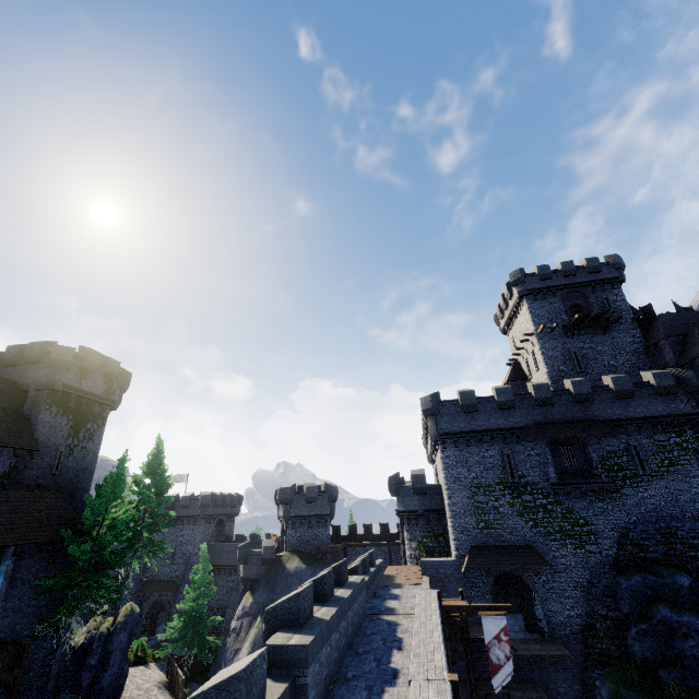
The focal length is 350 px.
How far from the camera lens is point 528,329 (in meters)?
39.7

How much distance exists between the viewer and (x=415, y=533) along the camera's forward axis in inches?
1287

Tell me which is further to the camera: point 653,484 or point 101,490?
point 653,484

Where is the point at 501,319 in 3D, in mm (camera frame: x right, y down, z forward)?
(20721, -4085, 47531)

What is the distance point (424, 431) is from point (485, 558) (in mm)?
15954

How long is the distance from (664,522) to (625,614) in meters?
7.15

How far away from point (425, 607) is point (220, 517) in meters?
48.6

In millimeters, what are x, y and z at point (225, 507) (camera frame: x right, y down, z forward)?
(-19497, 24822, 54969)

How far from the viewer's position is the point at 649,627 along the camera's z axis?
2050 cm

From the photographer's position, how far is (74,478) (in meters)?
29.0

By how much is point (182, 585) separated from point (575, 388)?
5264 centimetres

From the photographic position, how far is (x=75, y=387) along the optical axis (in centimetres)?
2936

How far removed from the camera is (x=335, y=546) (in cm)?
3841

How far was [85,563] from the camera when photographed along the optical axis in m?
23.4

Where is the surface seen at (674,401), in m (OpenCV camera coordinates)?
(25.45, 4.06, 27.38)

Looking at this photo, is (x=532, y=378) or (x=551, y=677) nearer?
(x=551, y=677)

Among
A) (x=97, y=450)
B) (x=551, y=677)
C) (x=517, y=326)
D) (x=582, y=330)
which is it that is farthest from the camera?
(x=517, y=326)

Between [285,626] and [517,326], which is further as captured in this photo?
[517,326]

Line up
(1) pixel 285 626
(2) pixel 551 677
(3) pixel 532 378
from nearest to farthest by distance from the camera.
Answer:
(1) pixel 285 626
(2) pixel 551 677
(3) pixel 532 378

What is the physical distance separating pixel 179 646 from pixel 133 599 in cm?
2043

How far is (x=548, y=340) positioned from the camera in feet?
122

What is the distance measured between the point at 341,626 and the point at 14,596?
2236 centimetres

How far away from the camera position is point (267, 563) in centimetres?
3753
